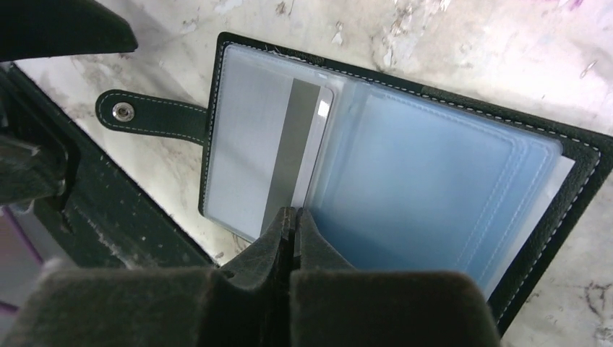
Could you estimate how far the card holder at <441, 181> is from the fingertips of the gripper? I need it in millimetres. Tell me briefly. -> Measured from the fingertips, the card holder at <441, 181> is 66 millimetres away.
